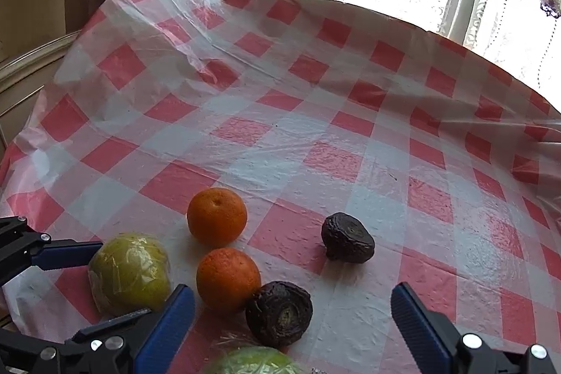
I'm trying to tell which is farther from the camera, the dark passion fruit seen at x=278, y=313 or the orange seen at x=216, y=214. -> Probably the orange.
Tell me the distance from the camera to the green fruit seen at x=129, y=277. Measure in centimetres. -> Roughly 12.9 cm.
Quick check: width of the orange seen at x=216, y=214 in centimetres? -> 4.1 cm wide.
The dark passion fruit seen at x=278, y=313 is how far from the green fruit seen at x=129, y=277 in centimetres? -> Straight line: 8.7 cm.
